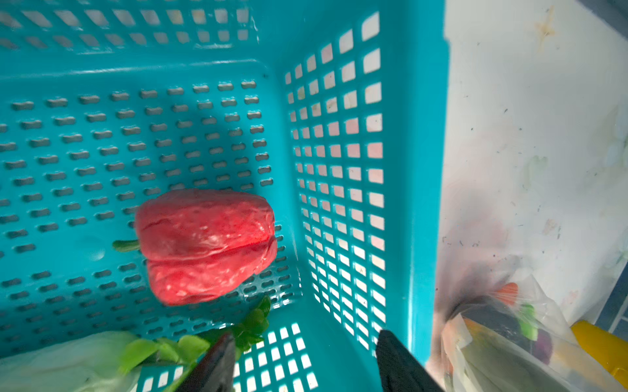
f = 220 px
Suppose the teal basket at pixel [424, 170] gets bumped leftward in the photo. Does that move it toward the centre?
Answer: yes
If the camera swivels sideways, in which direction, left or right, does the red pepper at pixel [207, 244] get centred before it is lost?
Answer: left
To measure how far the red pepper at pixel [207, 244] is from the gripper, holding the tape's zero end at the gripper, which way would the tape run as seen from the camera, right or left?
Answer: left
If the robot grabbed at the view's centre and missed the teal basket at pixel [424, 170], on which side of the teal basket at pixel [424, 170] did that attempt land, right or left?
Answer: left
